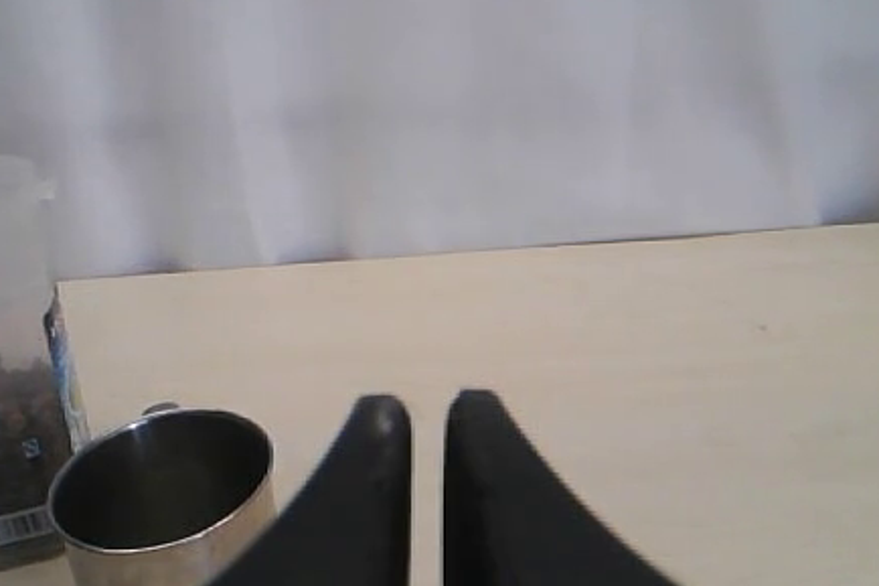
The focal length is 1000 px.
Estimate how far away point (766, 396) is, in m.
0.532
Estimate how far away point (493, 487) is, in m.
0.091
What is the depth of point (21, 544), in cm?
45.3
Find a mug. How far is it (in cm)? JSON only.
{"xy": [158, 505], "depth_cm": 42.2}
